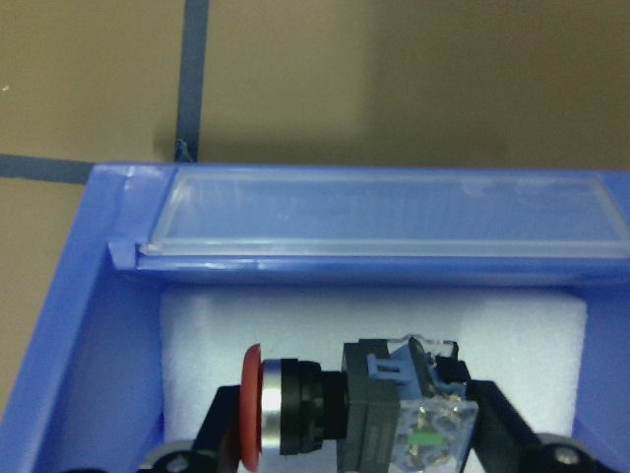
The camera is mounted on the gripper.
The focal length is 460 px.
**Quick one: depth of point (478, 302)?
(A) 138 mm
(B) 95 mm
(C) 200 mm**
(C)

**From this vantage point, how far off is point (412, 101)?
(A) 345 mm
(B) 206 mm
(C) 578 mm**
(B)

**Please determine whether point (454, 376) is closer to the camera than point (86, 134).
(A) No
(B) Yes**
(B)

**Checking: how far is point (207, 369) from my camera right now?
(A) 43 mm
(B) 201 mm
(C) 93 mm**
(B)

